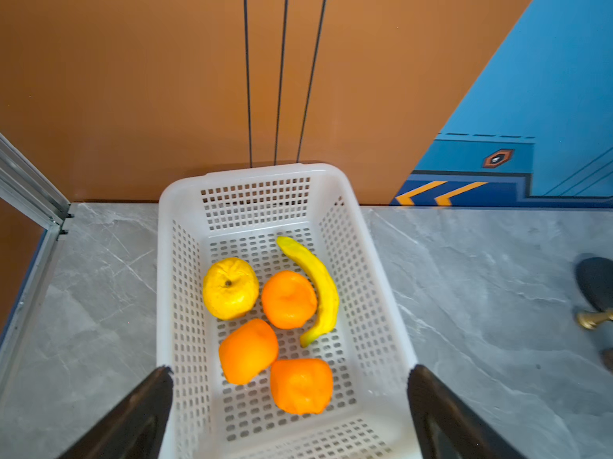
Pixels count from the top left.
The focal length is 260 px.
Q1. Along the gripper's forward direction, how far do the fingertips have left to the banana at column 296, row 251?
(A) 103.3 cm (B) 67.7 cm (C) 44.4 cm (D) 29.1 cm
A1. D

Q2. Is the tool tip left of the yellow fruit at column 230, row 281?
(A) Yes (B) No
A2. B

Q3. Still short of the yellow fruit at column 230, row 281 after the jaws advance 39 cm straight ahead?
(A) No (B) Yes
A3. A

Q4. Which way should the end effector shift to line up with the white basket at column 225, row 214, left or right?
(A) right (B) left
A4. B

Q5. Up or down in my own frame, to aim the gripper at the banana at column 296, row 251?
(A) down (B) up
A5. A

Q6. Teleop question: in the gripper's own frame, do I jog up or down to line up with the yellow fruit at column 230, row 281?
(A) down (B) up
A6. A

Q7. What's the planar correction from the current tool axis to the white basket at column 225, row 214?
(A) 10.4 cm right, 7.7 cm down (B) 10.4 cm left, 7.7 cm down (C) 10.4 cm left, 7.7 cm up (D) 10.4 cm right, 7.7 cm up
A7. B

